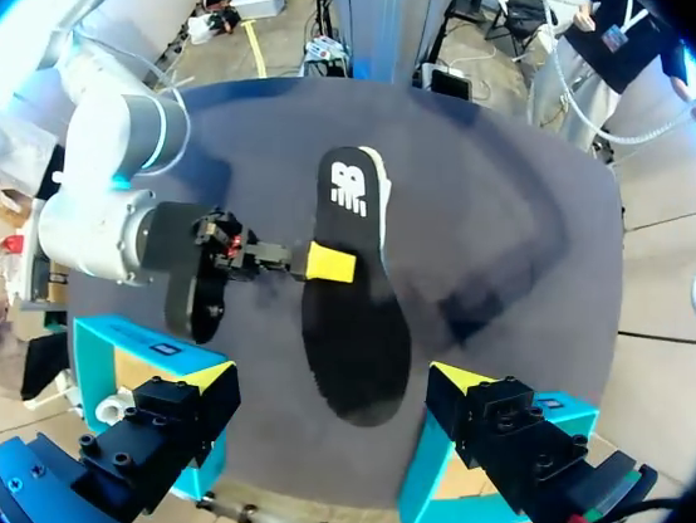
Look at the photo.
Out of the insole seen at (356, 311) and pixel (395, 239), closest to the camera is the insole seen at (356, 311).
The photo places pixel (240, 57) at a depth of one hundred forty-one centimetres.
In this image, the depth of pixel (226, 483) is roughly forty-three centimetres.
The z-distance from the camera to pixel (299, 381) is forty-five centimetres.
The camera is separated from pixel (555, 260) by forty-six centimetres.
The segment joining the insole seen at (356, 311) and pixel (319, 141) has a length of forty-one centimetres.
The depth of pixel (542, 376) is forty-three centimetres.
